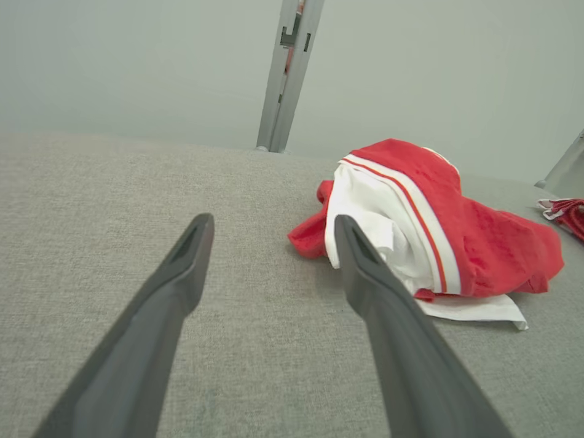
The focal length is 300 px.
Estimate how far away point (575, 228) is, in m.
0.390
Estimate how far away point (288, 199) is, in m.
0.319
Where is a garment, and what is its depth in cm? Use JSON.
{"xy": [423, 235], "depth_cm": 21.8}
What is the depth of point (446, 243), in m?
0.214
